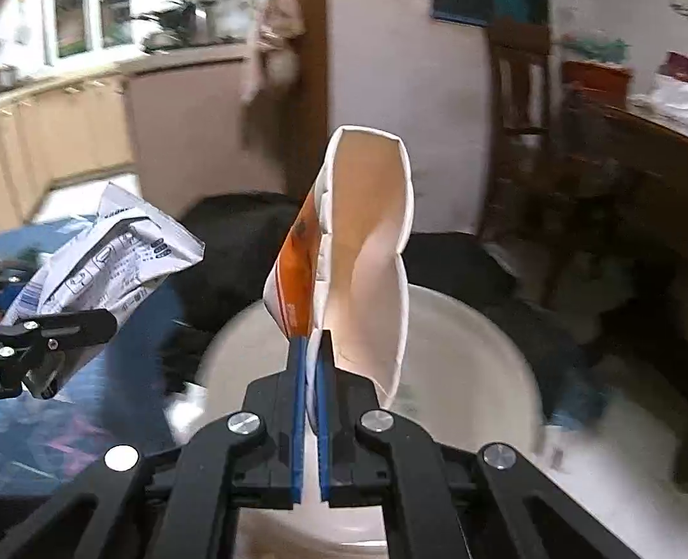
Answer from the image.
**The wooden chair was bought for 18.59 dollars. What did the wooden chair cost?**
18.59 dollars

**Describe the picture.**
A black gripper holds a flattened orange and white paper container over a round whitish bin in a home, with another gripper holding a crumpled packet at the left.

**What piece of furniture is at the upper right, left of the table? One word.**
Chair

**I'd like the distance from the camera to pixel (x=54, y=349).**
14 centimetres or so.

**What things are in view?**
Gripper, crushed orange-and-white carton, round bin, crumpled packet, wooden chair, cabinets

